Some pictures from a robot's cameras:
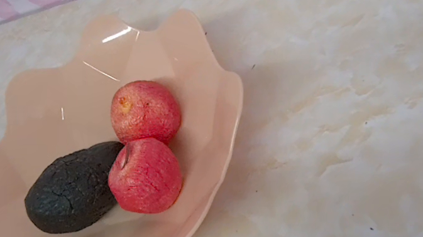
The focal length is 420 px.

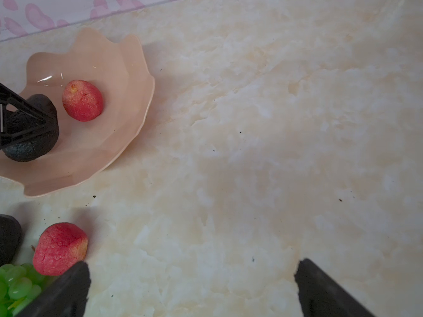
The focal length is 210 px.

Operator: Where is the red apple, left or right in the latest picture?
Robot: left
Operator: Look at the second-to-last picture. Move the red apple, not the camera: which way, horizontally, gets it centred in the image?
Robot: right
